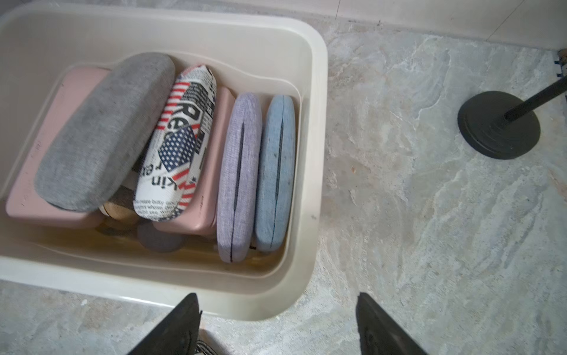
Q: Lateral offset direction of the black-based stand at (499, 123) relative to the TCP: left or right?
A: right
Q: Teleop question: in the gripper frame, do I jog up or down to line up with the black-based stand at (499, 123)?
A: up
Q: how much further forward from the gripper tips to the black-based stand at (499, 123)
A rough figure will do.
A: 27 cm
